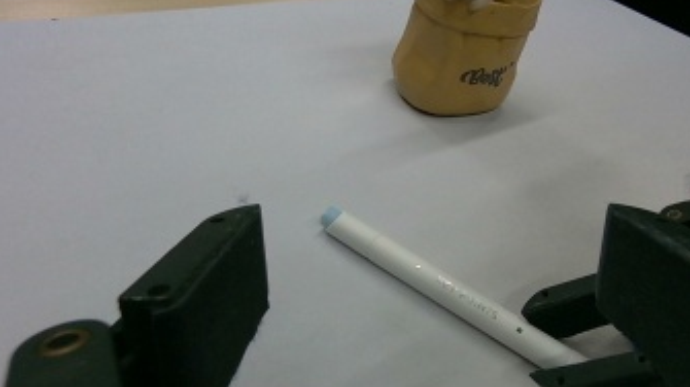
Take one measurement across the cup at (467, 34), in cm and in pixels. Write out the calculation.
Real size: about 7.4 cm
Endpoints: (408, 18), (521, 50)
Apparent size = sqrt((521 - 408)^2 + (50 - 18)^2) = 117 px
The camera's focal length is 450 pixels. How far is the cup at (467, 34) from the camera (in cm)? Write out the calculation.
Distance from the camera = focal length * real size / apparent size = 450 * 7.4 / 117 = 28.5 cm
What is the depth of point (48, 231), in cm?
18.4
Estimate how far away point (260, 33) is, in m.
0.350
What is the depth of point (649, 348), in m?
0.084
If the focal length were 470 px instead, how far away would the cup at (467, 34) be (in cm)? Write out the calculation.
Distance from the camera = focal length * real size / apparent size = 470 * 7.4 / 117 = 29.7 cm
